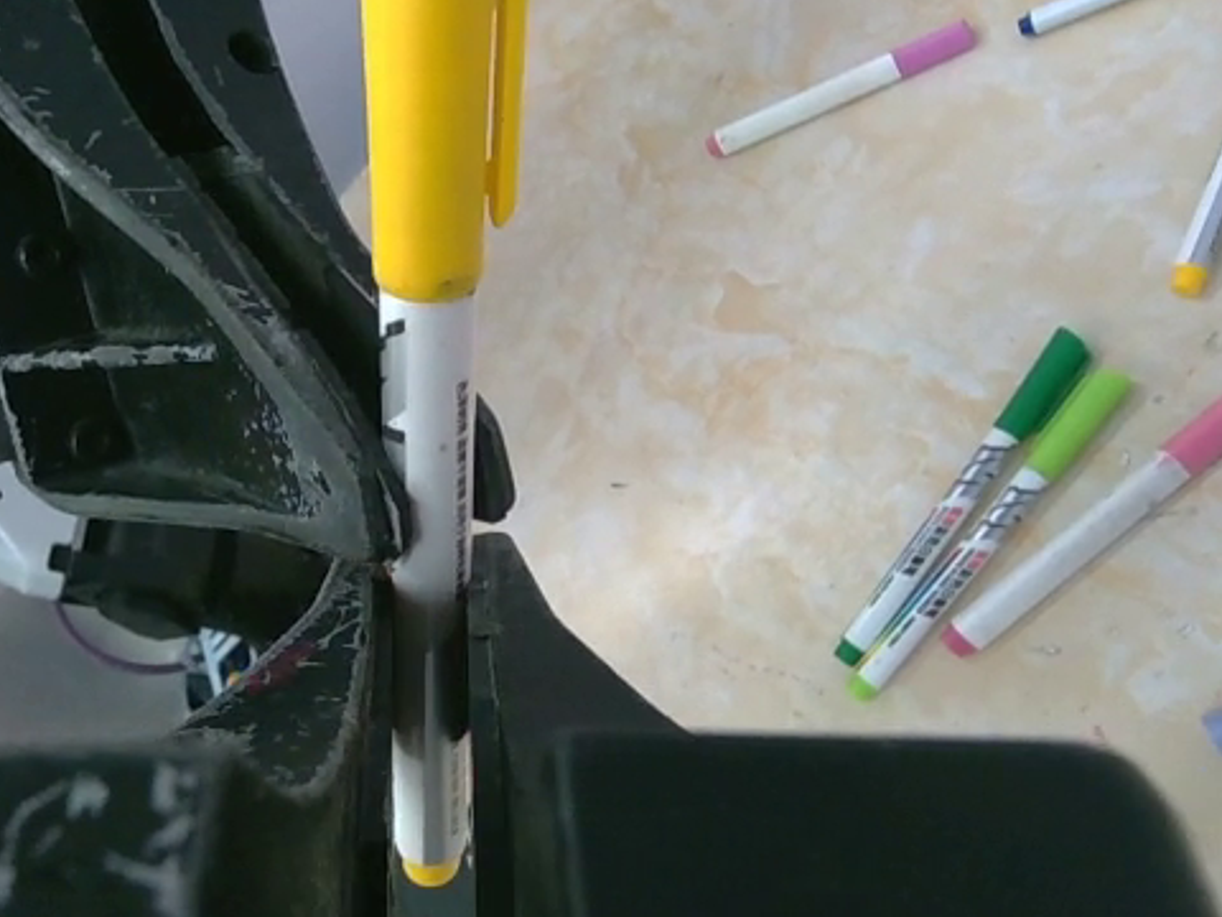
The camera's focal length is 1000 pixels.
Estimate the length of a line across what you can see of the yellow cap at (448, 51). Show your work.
Real span ≈ 1.4 cm
Edge pixels: (365, 56), (523, 48)
Span in the image = √((523 − 365)² + (56 − 48)²) = 158 px
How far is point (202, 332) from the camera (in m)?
0.129
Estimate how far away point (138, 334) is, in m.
0.144
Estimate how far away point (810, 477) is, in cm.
40.1
